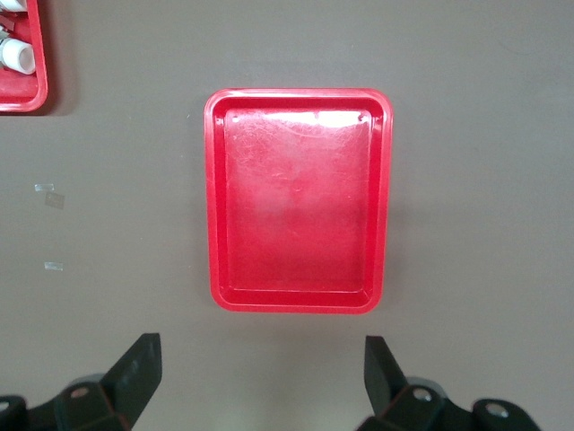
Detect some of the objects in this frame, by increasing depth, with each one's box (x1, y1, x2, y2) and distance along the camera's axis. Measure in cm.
- red plastic tray: [0, 0, 48, 112], 51.6 cm
- red plastic tray: [204, 89, 393, 313], 53.0 cm

